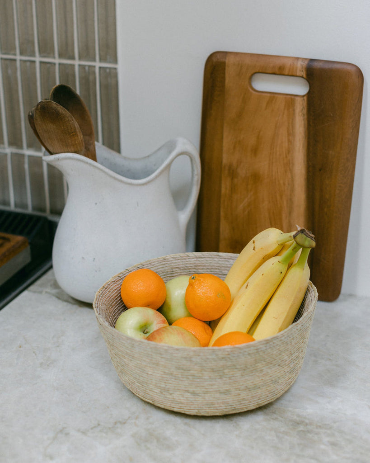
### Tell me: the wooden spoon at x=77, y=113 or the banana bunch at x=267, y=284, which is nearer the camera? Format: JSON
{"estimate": "banana bunch"}

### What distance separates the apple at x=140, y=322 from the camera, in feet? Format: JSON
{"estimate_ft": 3.5}

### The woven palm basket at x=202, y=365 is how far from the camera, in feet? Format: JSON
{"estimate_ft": 3.1}

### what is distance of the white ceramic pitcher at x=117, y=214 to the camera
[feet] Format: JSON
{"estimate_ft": 3.9}

